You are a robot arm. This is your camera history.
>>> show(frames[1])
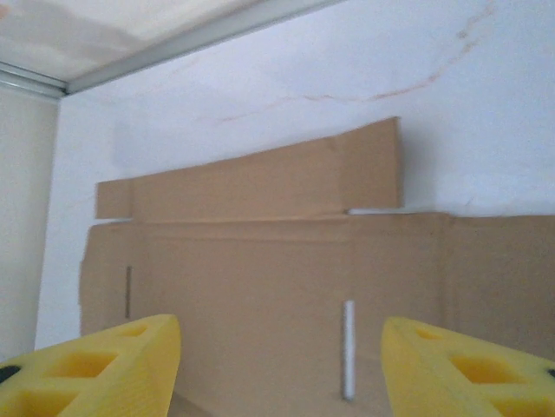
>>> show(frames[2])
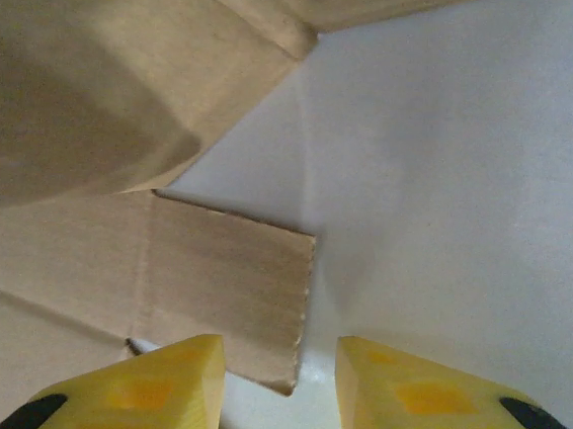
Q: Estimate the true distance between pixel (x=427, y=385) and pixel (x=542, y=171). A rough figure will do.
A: 46 mm.
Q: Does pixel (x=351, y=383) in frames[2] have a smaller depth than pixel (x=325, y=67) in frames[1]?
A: Yes.
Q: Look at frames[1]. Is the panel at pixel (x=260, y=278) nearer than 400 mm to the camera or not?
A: Yes.
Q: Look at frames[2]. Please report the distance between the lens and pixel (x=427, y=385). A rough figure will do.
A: 71 mm.
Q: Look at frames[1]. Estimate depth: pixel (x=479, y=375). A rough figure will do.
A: 71 mm.
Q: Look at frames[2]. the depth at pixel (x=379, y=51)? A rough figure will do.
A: 83 mm.
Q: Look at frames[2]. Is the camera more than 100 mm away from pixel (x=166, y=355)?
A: No.
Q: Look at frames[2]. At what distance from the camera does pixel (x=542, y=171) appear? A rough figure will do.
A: 77 mm.
